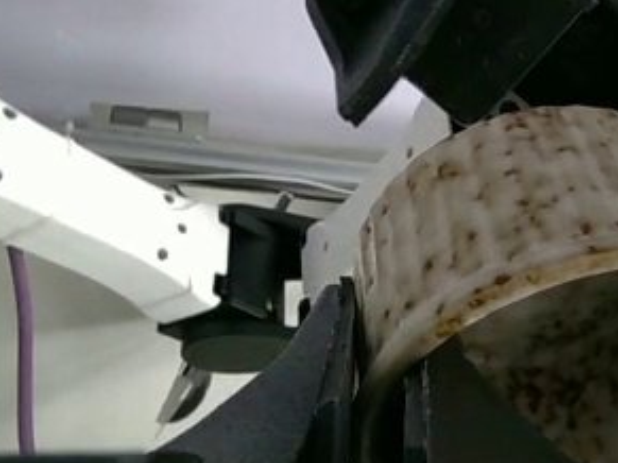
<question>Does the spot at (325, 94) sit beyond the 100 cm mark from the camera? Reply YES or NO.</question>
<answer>NO.</answer>
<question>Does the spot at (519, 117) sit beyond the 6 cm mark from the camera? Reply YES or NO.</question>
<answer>YES.</answer>
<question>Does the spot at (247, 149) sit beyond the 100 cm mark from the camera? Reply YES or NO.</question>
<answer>NO.</answer>
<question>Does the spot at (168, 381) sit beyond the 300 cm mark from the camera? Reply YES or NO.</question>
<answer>NO.</answer>
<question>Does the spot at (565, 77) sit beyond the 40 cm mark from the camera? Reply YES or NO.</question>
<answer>NO.</answer>
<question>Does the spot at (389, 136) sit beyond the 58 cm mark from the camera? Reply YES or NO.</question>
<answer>YES.</answer>
